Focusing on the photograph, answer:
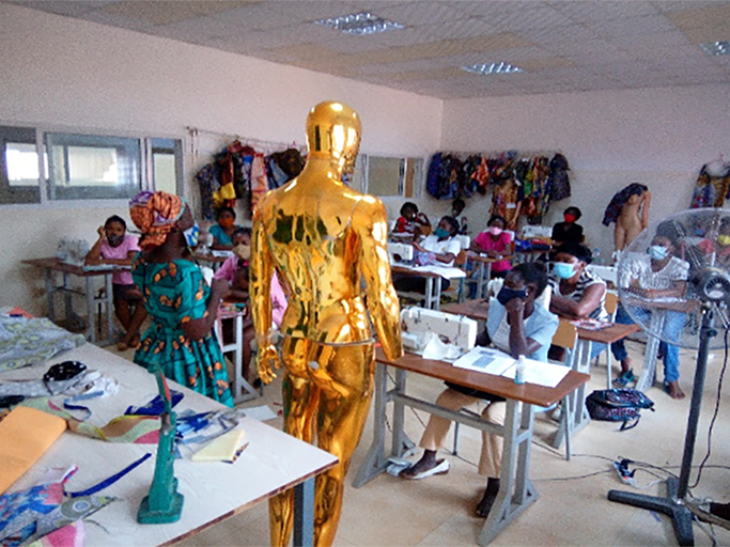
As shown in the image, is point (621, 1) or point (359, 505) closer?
point (359, 505)

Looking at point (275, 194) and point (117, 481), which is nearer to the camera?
point (117, 481)

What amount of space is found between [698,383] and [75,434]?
8.23 ft

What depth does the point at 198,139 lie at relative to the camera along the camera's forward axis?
250 inches

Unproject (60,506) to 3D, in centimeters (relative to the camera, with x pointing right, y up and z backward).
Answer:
(-69, -53, -126)

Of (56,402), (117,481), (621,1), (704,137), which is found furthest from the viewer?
(704,137)

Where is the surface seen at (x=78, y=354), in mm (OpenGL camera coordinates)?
(-1201, -338, -2333)

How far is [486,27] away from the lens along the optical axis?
5091 millimetres

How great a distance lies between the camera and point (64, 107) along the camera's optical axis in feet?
17.2

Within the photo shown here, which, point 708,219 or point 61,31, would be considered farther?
point 61,31

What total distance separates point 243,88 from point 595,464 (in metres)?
5.55

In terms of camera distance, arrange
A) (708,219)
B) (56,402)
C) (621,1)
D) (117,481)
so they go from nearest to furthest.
(117,481)
(56,402)
(708,219)
(621,1)

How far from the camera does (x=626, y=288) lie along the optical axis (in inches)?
102

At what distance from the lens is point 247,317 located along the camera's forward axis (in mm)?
3951

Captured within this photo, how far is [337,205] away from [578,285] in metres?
2.58

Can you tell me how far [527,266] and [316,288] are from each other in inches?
55.6

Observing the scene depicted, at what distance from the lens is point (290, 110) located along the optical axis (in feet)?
23.9

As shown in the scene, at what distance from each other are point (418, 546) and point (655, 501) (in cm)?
122

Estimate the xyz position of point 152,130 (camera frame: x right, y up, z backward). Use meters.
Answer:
(-2.26, 1.51, -5.93)

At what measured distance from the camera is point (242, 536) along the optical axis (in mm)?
2389

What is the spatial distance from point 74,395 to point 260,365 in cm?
64

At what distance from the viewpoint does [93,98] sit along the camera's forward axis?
17.8 feet

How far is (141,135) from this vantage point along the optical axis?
230 inches
